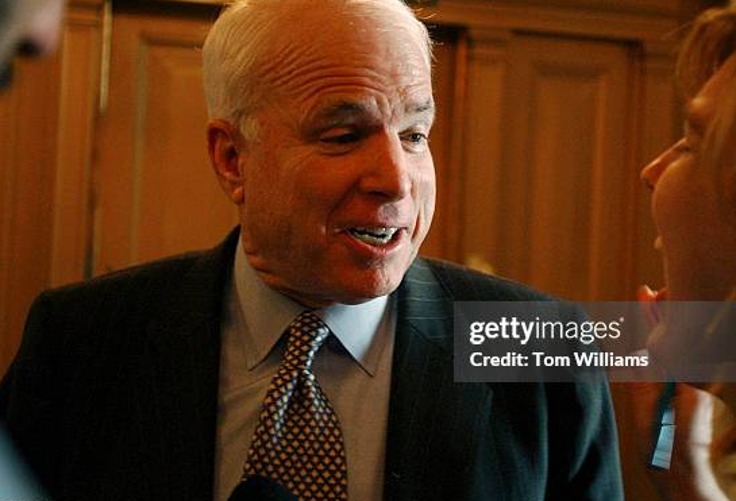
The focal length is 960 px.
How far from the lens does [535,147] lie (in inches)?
38.8

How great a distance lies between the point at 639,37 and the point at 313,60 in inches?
14.1

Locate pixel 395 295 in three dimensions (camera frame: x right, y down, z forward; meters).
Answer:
(0.03, 0.04, 0.91)

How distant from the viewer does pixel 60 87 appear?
78 cm

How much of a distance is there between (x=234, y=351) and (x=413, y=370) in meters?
0.17

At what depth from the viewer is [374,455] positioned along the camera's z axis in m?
0.84

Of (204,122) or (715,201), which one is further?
(204,122)

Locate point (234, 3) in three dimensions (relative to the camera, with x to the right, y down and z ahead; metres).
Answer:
(-0.12, -0.23, 0.89)

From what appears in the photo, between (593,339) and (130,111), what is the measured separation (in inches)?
18.9

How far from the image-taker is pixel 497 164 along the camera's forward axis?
0.99 m

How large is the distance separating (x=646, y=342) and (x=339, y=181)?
0.32 meters

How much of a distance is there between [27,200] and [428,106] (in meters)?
0.34

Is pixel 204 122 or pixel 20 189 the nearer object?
pixel 20 189

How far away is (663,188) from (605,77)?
0.16m

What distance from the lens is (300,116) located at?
824 mm

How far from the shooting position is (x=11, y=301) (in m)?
0.81

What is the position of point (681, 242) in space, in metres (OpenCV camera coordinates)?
(0.27, -0.01, 0.83)

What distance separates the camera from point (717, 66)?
79cm

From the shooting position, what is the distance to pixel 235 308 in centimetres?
91

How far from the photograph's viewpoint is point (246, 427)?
85 centimetres

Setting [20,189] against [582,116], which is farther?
[582,116]
